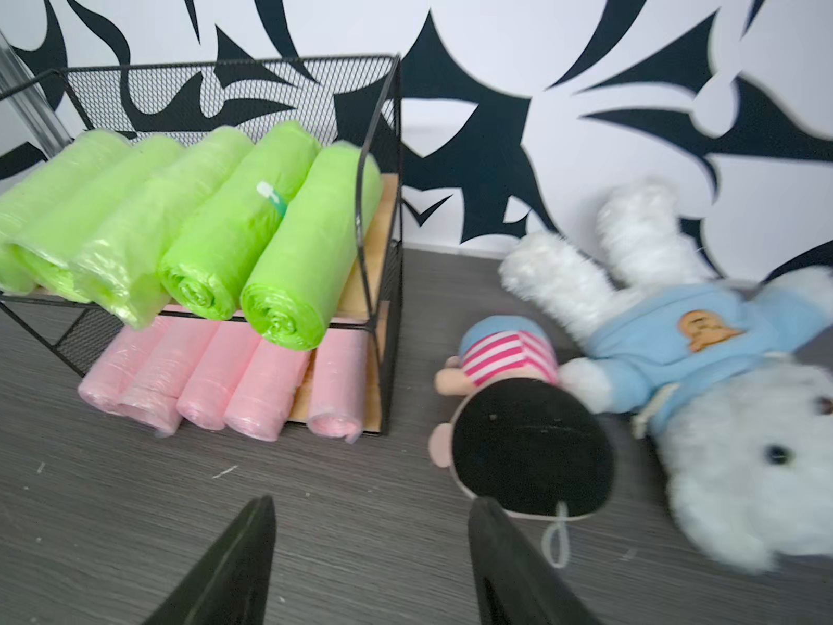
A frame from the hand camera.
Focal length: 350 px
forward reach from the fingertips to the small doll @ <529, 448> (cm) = 10.8
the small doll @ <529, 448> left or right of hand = right
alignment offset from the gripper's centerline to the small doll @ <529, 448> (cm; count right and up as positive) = (9.9, -8.9)
